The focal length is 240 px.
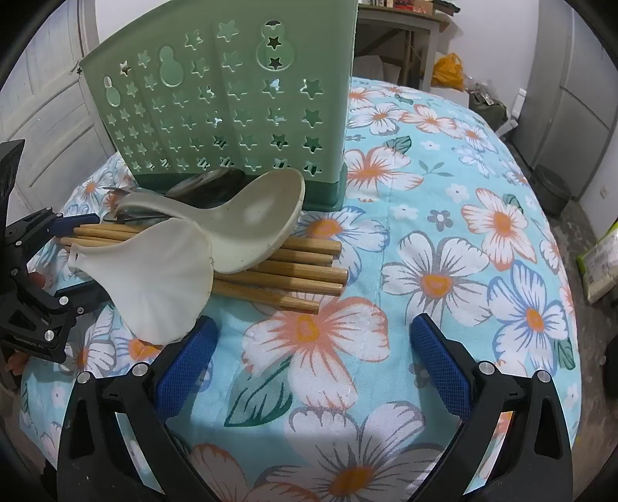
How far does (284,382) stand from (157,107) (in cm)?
16.0

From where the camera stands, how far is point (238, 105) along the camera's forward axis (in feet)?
0.317

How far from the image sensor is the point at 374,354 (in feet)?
0.306

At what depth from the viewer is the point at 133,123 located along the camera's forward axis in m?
0.105

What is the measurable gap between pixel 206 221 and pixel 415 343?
11.8cm

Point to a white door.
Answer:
[50,112]

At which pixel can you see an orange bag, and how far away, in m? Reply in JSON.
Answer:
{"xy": [448, 72], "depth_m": 1.085}

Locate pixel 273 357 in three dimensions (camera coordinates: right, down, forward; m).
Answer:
(-0.018, 0.044, 0.092)

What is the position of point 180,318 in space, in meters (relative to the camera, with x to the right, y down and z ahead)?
(-0.056, 0.026, 0.084)

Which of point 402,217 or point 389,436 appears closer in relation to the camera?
point 389,436

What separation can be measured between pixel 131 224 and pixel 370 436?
191 mm

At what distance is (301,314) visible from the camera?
10.5 cm

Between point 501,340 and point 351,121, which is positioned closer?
point 501,340

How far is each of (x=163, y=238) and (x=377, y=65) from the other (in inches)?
58.70

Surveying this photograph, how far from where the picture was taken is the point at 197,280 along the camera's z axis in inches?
3.40

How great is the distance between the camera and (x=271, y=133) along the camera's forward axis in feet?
0.359

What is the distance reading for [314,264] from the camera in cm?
11.7

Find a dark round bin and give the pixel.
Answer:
(550, 191)

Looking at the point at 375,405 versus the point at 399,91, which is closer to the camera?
the point at 375,405

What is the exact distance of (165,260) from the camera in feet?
0.314
